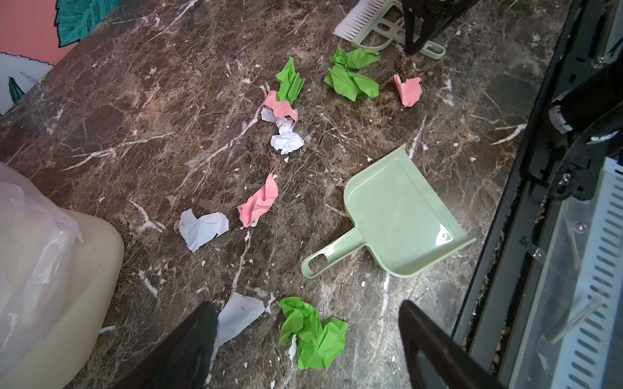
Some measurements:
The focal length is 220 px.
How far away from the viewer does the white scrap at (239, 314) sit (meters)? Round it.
0.24 m

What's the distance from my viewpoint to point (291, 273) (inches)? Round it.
10 in

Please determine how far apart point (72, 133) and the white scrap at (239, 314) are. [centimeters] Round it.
37 cm

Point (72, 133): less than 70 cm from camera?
yes

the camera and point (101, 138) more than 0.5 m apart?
no

